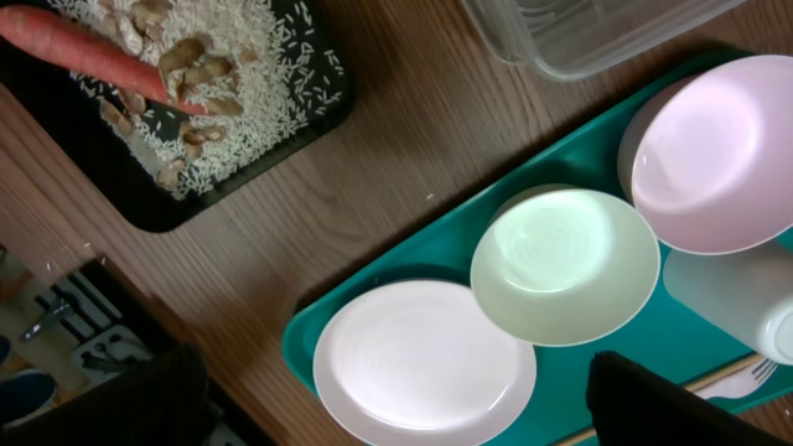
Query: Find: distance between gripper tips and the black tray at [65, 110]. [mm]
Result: about 313 millimeters
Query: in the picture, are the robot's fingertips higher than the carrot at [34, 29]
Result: no
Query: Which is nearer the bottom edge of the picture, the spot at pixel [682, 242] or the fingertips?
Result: the fingertips
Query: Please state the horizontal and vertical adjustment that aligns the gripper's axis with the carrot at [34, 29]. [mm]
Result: 223 millimeters left; 72 millimeters up
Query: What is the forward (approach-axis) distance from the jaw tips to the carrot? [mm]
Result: about 201 millimeters
